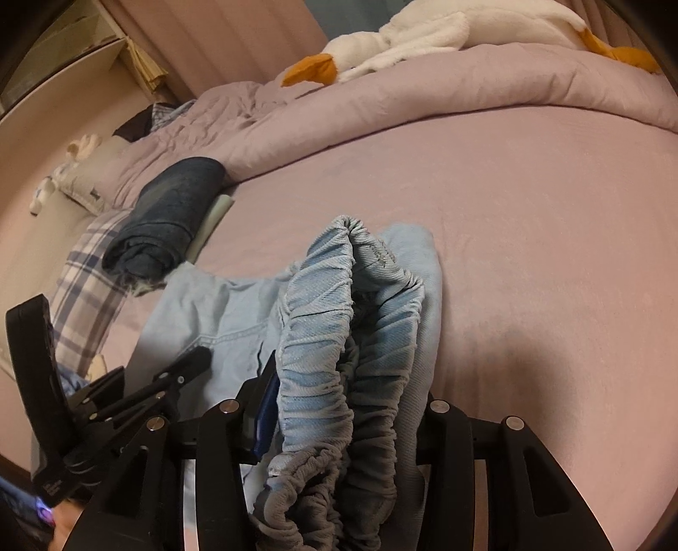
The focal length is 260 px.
i need the depth for the surface at (228,288) -> 0.194 m
the surface at (414,171) or the surface at (546,170) nearer to camera -> The surface at (546,170)
Depth reading at the surface at (370,74)? -> 0.301 m
Range to the surface at (256,114)? -> 0.601 m
distance from camera to the surface at (410,149)? -> 0.253 m
What distance is the surface at (385,105) from the camera at? -> 0.277 m
How far apart, point to point, are the surface at (414,171) and the surface at (228,288)? -> 0.198 m
